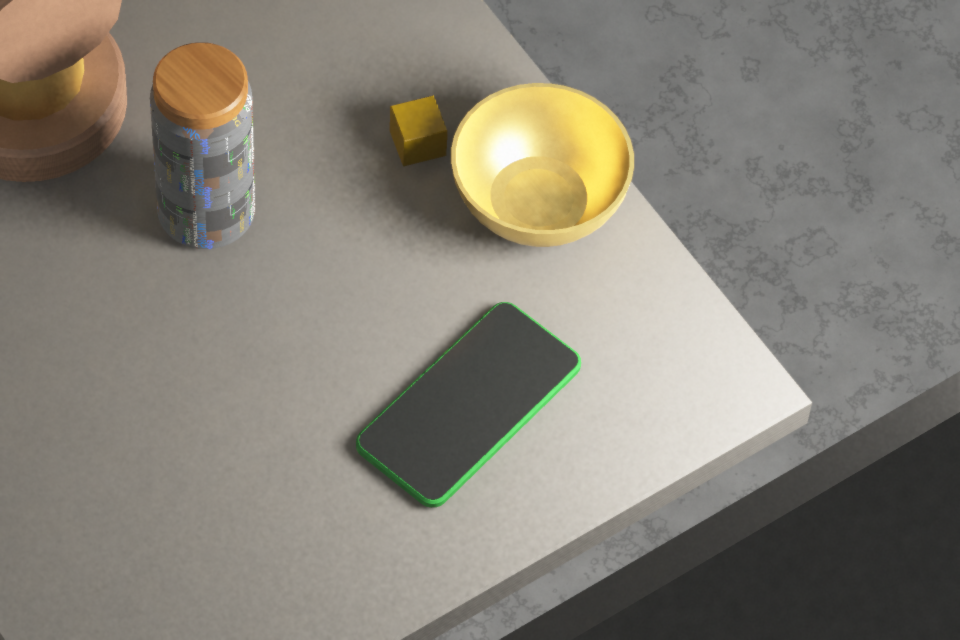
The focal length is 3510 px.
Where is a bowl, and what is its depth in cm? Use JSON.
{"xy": [542, 163], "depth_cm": 232.4}
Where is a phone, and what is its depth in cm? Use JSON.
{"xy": [468, 404], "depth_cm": 222.0}
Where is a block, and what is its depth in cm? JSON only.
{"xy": [418, 130], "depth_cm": 230.3}
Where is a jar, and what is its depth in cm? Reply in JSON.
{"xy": [203, 145], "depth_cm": 217.6}
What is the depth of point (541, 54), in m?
3.376
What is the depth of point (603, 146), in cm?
230.7
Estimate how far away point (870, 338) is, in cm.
322.1
